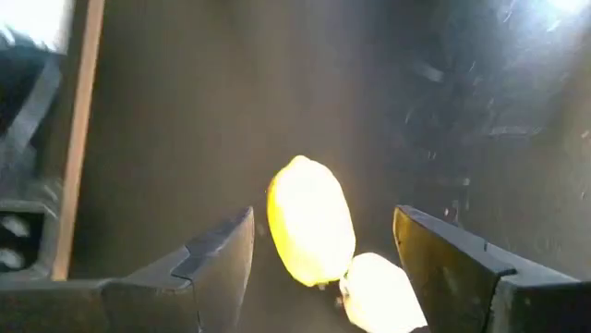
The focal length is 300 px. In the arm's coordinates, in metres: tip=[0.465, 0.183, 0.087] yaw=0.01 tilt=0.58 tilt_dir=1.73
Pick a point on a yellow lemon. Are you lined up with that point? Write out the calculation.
Yellow lemon: pixel (310, 226)
Going straight down, the gripper lands at: (330, 222)
Gap right in the image ≈ -0.009 m
Gap up in the image ≈ -0.002 m
Image right, in the arm's axes = (cos(yaw), sin(yaw)) = (cos(0.01), sin(0.01)) = (1.000, 0.010)
Image up, in the arm's axes = (-sin(yaw), cos(yaw)) = (-0.010, 1.000)
Move = gap right × image right + gap up × image up = -0.009 × (1.000, 0.010) + (-0.002) × (-0.010, 1.000) = (-0.009, -0.002) m
Goal = tip + move = (0.465, 0.183) + (-0.009, -0.002) = (0.456, 0.181) m
Distance to move = √((-0.009)² + (-0.002)²) = 0.009 m
Lined up (within 0.02 m)? 0.009 < 0.02, so yes
